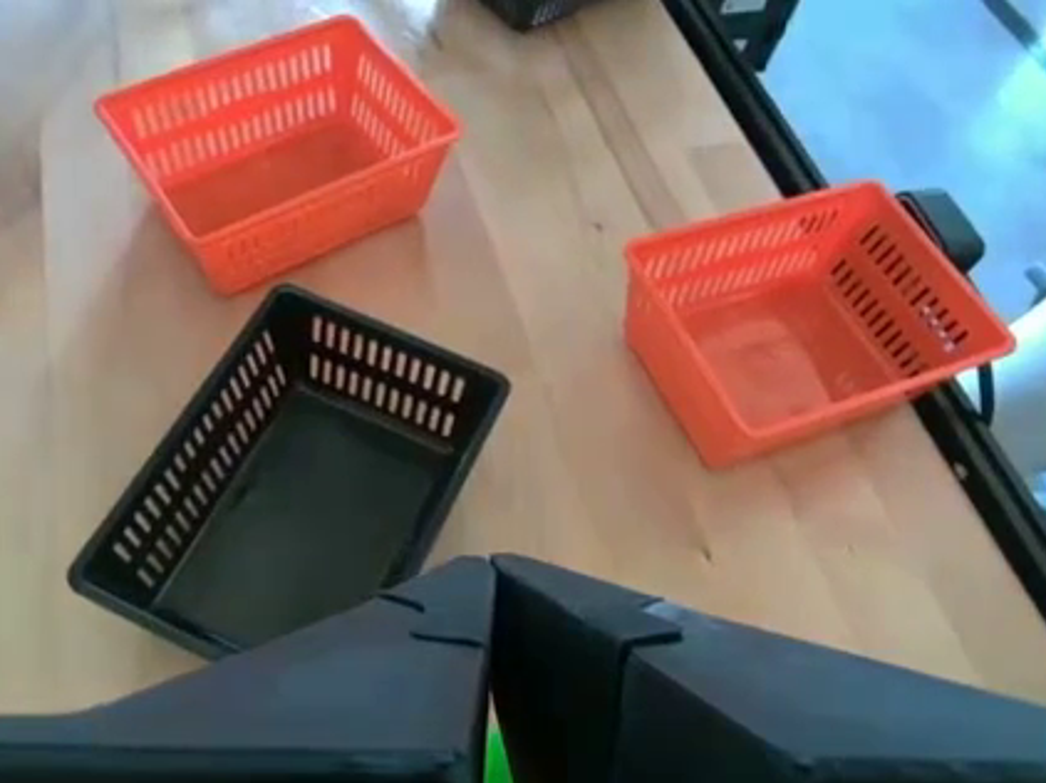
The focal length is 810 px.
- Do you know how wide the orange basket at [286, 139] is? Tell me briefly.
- Looks like 156 mm.
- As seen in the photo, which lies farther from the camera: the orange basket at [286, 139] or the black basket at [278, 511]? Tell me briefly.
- The farther one is the orange basket.
